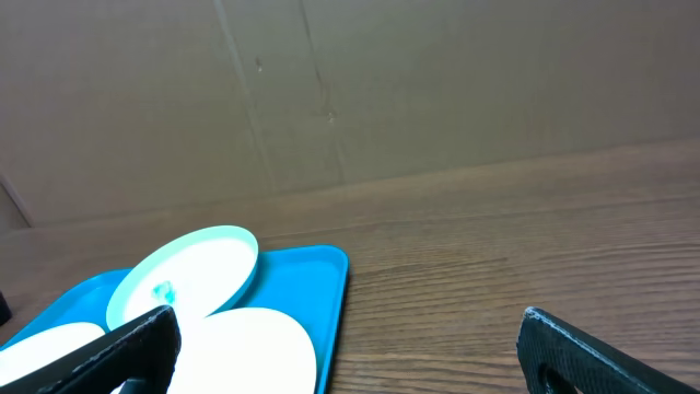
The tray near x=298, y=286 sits 333 millimeters from the gripper's fingertips.
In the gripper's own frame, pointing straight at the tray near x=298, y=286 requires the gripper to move down.
